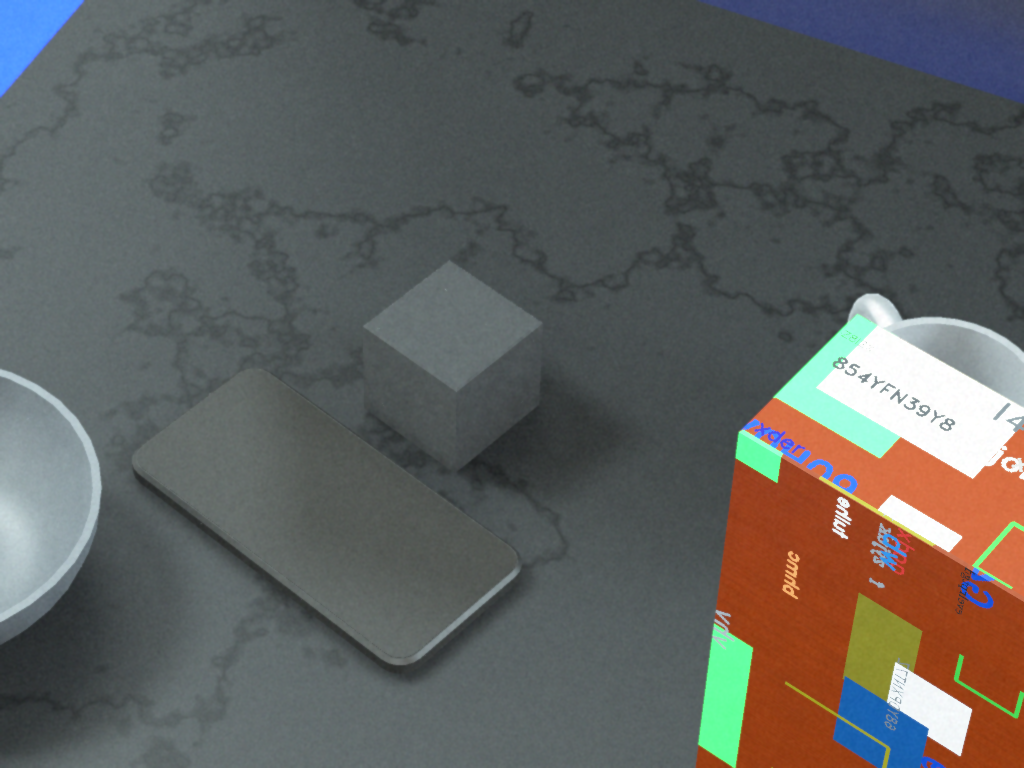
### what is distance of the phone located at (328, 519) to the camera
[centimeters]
106.6 cm

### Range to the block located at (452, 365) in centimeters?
106.5 cm

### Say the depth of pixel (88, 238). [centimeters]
117.0 cm

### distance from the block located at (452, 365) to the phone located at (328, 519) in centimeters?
7.2 cm

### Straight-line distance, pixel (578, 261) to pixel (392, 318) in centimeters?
11.6 cm

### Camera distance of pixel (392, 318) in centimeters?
108.0 cm

